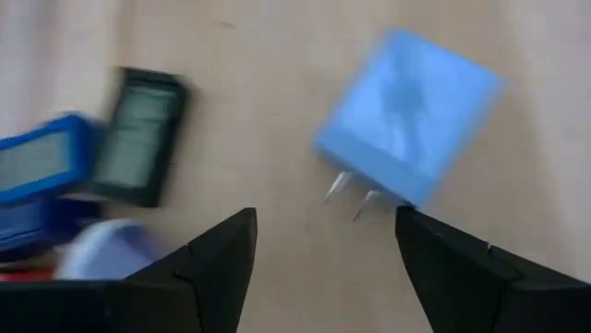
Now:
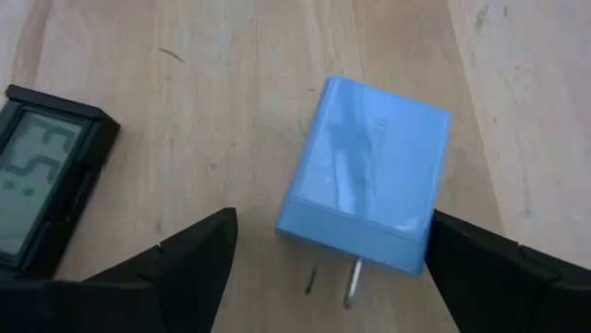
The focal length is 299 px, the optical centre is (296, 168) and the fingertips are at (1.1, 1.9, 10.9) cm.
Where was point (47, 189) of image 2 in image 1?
[155, 140]
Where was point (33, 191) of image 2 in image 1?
[146, 142]
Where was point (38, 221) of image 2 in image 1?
[149, 164]
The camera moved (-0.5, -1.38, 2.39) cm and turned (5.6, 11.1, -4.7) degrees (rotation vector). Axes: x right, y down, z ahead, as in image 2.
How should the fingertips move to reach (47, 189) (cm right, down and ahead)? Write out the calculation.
Same point in image 1: (155, 140)
Lens distortion: small
Corrected for the turn = (155, 140) rotated by (-5.6, -11.1, 4.7) degrees = (79, 152)
Disparity in y = 152 - 189 = -37 px
Pixels from centre = 152 - 168 = -16 px
Depth = (focal length · move down - pixels from centre · move ahead) / disparity = (299 · (-1.38) - (-16) · 2.39) / (-37) = (-412.62 - (-38.24)) / (-37) = -374.38 / (-37) = 10.1 cm
Right of the camera = (x - centre x) · depth / focal length = (47 - 296) · 10.1 / 299 = -8.4 cm
Down from the camera = (y - centre y) · depth / focal length = (189 - 168) · 10.1 / 299 = 0.7 cm
Offset = (right, down, depth) - fingertips = (-8.4, 0.7, 10.1) - (1.1, 1.9, 10.9) = (-9.5, -1.2, -0.8) cm
Between the fingers? no
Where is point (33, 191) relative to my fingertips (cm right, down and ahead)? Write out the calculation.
Same point in image 1: (146, 142)
Lens distortion: small
Corrected for the turn = (146, 142) rotated by (-5.6, -11.1, 4.7) degrees = (68, 154)
Disparity in y = 154 - 191 = -37 px
Pixels from centre = 154 - 168 = -14 px
Depth = (focal length · move down - pixels from centre · move ahead) / disparity = (299 · (-1.38) - (-14) · 2.39) / (-37) = (-412.62 - (-33.46)) / (-37) = -379.16 / (-37) = 10.2 cm
Right of the camera = (x - centre x) · depth / focal length = (33 - 296) · 10.2 / 299 = -9.0 cm
Down from the camera = (y - centre y) · depth / focal length = (191 - 168) · 10.2 / 299 = 0.8 cm
Offset = (right, down, depth) - fingertips = (-9.0, 0.8, 10.2) - (1.1, 1.9, 10.9) = (-10.1, -1.1, -0.7) cm
Between the fingers? no
